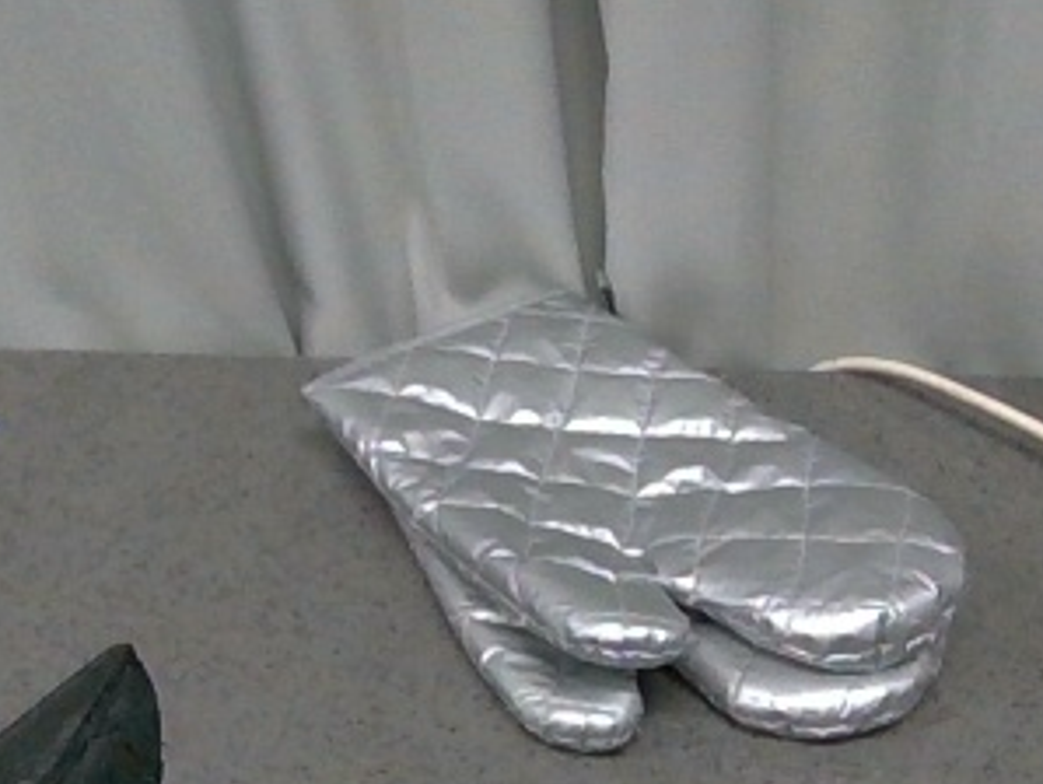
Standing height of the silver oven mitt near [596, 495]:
4.7 cm
